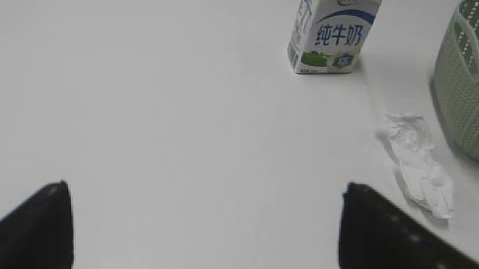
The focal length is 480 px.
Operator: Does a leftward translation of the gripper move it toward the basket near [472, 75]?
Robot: No.
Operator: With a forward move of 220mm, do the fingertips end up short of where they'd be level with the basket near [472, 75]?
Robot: Yes.
